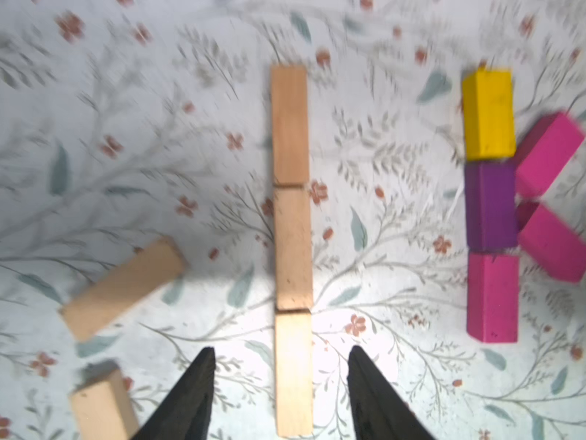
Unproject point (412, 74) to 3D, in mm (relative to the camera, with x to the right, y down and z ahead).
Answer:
(91, -104, 193)

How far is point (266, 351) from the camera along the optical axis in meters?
0.173

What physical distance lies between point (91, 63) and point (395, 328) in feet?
0.905

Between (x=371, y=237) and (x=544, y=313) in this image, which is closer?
(x=371, y=237)

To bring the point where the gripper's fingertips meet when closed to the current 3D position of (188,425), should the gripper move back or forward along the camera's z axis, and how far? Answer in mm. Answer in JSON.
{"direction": "back", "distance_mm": 26}

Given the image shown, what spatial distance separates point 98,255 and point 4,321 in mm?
69

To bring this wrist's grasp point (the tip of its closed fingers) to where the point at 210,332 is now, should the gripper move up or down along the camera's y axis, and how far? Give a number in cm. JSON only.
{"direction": "down", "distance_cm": 2.3}

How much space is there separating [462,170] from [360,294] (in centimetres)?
12.0

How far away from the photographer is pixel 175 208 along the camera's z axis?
165mm

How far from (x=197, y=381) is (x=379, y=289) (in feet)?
0.479

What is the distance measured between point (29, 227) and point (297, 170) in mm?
179

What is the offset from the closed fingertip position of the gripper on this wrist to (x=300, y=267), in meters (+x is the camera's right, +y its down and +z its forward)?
(0.010, -0.021, 0.068)

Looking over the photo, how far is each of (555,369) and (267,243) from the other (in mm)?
250

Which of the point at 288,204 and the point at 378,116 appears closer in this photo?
the point at 288,204

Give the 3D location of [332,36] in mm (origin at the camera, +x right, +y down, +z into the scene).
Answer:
(29, -127, 183)

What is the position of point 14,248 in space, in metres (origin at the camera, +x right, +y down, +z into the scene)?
(-0.181, 0.017, 0.149)

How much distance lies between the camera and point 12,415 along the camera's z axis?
148 mm

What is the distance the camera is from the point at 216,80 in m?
0.170

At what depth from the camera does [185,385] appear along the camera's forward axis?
2.84 inches

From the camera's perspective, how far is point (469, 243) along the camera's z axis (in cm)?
19.6

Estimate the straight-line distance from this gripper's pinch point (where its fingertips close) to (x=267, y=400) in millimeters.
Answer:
105

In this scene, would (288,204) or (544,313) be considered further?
(544,313)

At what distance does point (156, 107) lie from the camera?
6.42 inches

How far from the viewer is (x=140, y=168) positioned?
0.161 meters

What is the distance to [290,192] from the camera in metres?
0.163
